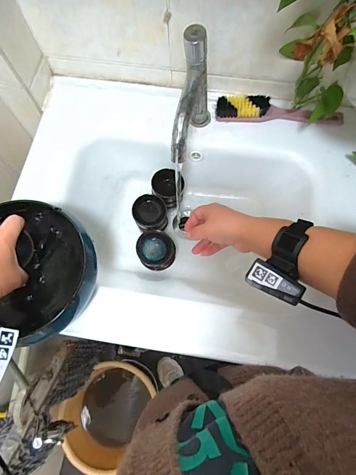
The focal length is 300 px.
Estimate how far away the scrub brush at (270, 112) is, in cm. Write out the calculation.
Edge pixels: (215, 110), (341, 113)
Actual span parallel to the image plane ≈ 22.7 cm
Apparent span = √((341 - 215)² + (113 - 110)²) = 126 px
Distance = focal length × actual span / apparent span = 300 × 22.7 / 126 = 54.0 cm
